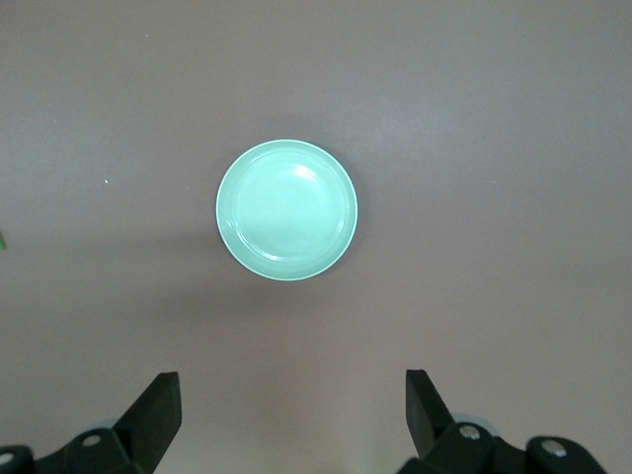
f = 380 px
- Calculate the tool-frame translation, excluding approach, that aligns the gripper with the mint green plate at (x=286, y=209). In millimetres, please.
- left 31 millimetres and up 56 millimetres
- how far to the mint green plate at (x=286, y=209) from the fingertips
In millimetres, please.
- 405 millimetres
